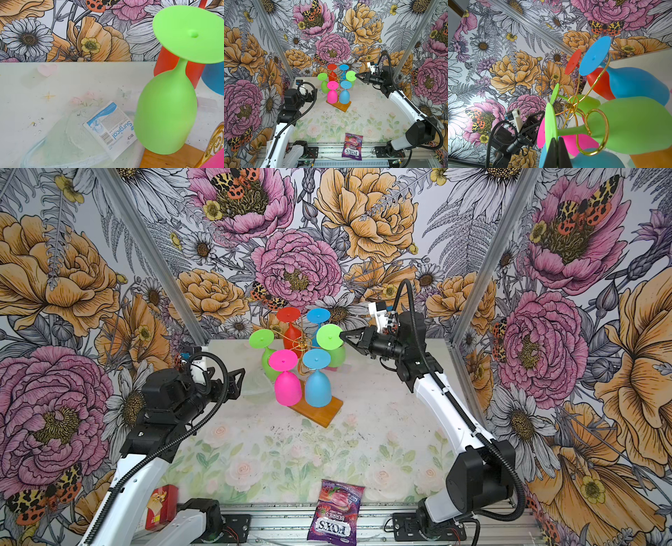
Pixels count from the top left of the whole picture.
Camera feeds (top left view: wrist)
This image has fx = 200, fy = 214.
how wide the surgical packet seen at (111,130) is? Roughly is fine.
To grasp the surgical packet seen at (111,130), the gripper must open about 9cm.
